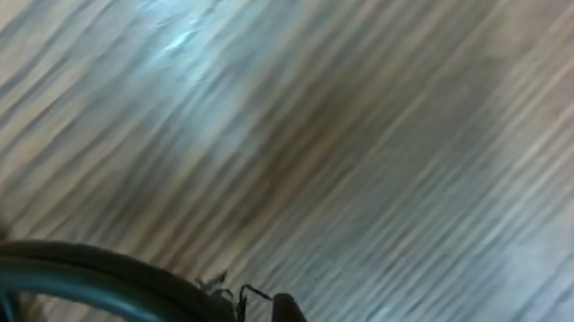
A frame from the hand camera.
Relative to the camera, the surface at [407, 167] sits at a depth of 4.9 in.
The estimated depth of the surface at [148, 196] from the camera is 4.8 in.
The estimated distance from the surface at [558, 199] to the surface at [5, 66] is 5.6 in.
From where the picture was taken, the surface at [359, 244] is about 5.0 in away.
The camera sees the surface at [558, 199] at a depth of 5.0 in.
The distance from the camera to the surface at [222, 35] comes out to 4.6 in.
